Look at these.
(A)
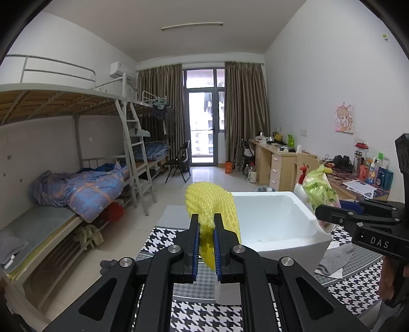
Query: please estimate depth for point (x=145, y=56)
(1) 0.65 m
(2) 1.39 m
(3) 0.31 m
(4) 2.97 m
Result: (4) 2.97 m
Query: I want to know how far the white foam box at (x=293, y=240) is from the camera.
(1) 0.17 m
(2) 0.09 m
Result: (1) 0.17 m
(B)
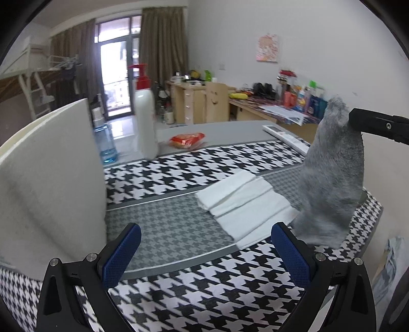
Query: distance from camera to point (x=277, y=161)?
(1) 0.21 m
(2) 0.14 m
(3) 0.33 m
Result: (3) 0.33 m
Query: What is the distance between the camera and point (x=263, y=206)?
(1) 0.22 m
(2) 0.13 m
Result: (1) 0.22 m
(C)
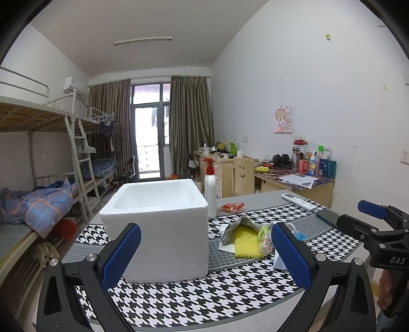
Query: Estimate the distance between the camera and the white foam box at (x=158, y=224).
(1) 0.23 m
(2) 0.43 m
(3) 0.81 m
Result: (1) 0.23 m
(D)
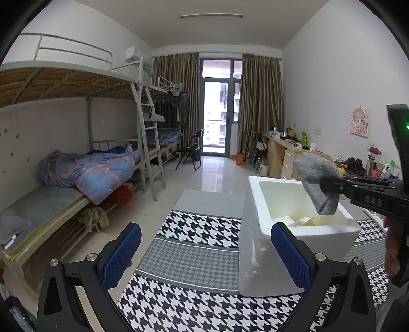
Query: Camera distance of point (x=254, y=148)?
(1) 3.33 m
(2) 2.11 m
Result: (1) 3.33 m
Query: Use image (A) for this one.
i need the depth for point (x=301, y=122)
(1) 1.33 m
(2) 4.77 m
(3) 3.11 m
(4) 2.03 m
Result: (4) 2.03 m
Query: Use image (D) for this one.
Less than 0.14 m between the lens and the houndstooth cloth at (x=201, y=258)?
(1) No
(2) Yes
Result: (1) No
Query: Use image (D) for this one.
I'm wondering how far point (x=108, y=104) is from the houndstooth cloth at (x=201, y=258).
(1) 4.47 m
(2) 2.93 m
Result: (2) 2.93 m
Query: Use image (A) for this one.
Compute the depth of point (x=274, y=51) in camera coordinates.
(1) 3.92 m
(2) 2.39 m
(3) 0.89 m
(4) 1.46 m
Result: (2) 2.39 m
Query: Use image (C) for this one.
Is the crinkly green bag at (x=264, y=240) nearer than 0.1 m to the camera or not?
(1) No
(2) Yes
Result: (1) No
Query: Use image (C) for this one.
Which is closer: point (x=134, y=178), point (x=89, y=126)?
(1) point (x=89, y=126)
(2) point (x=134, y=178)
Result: (1) point (x=89, y=126)
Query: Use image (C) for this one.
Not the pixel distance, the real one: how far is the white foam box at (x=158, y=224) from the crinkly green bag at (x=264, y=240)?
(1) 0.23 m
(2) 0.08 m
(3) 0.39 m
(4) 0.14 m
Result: (1) 0.23 m
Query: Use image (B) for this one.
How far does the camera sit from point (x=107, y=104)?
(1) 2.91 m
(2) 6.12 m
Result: (1) 2.91 m
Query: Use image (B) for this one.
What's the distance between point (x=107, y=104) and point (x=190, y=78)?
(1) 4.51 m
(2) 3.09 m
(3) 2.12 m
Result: (3) 2.12 m
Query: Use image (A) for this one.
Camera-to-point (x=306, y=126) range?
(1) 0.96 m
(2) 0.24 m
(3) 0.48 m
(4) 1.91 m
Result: (4) 1.91 m
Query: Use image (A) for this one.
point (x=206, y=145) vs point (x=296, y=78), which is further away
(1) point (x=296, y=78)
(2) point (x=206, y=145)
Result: (2) point (x=206, y=145)
